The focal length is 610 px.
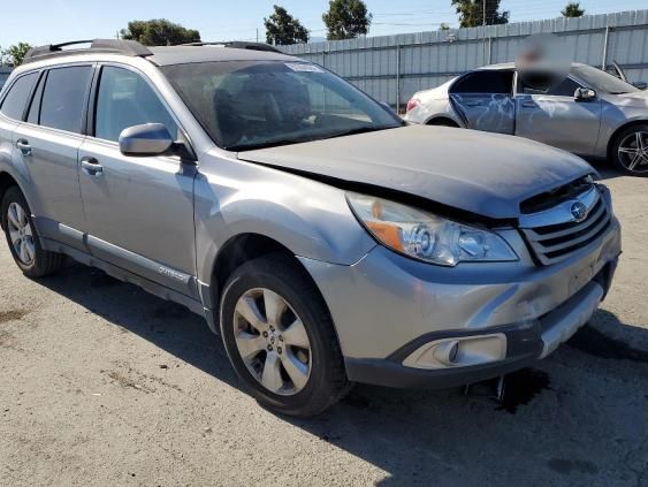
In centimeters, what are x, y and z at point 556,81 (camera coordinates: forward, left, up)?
(901, -342, 239)

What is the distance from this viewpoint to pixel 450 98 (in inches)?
385

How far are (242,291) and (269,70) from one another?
1646mm

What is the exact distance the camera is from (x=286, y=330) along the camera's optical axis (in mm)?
2808

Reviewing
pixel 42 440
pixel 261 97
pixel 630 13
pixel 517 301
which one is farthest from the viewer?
pixel 630 13

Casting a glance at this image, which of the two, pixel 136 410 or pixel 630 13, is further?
pixel 630 13

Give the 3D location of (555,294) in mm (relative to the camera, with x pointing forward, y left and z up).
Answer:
(2604, -980, -215)

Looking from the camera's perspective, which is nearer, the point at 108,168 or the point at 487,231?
the point at 487,231

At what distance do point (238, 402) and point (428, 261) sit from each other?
1.37 metres

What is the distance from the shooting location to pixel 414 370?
2470mm

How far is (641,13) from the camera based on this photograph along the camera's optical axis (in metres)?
15.4

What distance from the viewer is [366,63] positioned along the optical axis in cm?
2115

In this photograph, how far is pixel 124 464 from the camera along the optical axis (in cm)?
268

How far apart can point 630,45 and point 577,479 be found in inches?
634

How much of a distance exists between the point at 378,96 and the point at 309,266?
1924 cm

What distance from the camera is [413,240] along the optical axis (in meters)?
2.43

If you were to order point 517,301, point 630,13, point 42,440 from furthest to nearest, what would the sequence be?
point 630,13, point 42,440, point 517,301

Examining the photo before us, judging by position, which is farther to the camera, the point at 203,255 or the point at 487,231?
the point at 203,255

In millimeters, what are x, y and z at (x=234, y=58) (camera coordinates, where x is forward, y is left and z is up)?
(3919, 581, 1198)

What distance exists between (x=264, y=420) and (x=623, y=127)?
751 centimetres

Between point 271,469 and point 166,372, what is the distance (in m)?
1.13

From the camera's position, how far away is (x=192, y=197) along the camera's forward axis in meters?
3.12

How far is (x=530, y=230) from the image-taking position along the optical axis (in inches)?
101
